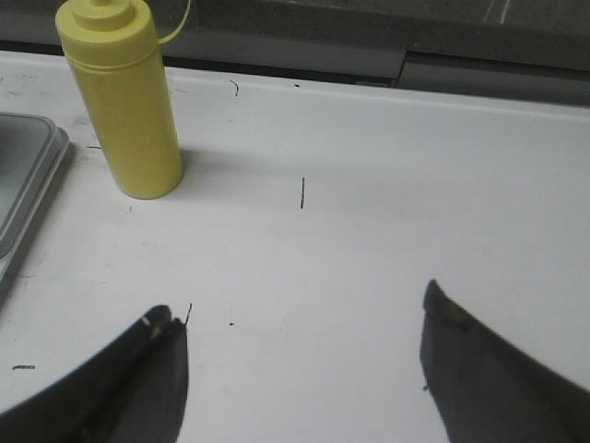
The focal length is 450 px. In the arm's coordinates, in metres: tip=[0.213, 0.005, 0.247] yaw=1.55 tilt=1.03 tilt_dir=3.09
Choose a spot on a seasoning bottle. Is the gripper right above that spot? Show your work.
Seasoning bottle: pixel (123, 102)
Spot straight below the gripper: below the picture
Offset right in the picture ≈ -0.117 m
Offset up in the picture ≈ 0.210 m
Picture right, in the arm's axes = (cos(yaw), sin(yaw)) = (cos(1.55), sin(1.55)) = (0.021, 1.000)
Picture up, in the arm's axes = (-sin(yaw), cos(yaw)) = (-1.000, 0.021)
Move = offset right × picture right + offset up × picture up = -0.117 × (0.021, 1.000) + 0.210 × (-1.000, 0.021) = (-0.212, -0.113) m
Goal = tip + move = (0.213, 0.005) + (-0.212, -0.113) = (0.001, -0.108) m
Length of the move = √((-0.212)² + (-0.113)²) = 0.240 m
Lined up (within 0.02 m)? 0.240 ≥ 0.02, so no
